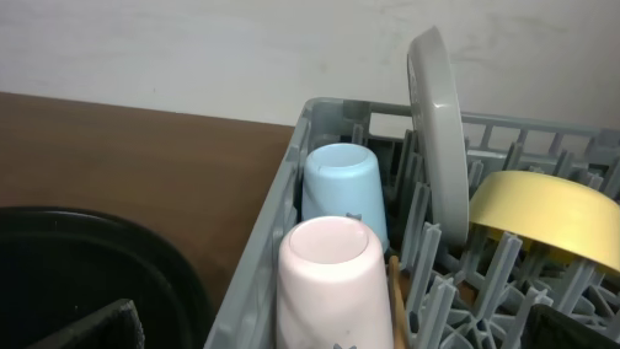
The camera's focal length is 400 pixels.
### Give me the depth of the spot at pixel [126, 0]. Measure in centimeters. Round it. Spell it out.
fifty-nine centimetres

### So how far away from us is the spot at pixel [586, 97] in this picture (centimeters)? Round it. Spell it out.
fifty-five centimetres

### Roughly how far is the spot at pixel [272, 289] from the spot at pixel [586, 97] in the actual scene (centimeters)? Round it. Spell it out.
fifty-five centimetres

